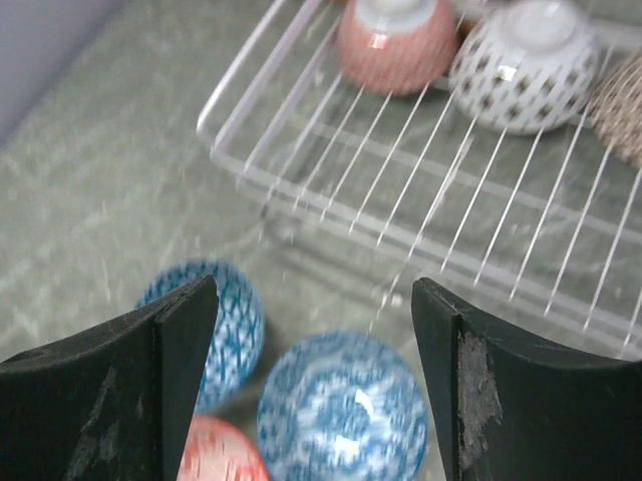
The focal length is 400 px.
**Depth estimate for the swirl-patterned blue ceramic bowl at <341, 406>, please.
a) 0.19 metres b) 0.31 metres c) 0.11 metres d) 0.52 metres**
b

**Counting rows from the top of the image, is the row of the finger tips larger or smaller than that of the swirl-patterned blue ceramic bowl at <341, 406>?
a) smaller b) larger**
a

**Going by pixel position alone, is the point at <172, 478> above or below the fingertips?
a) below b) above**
a

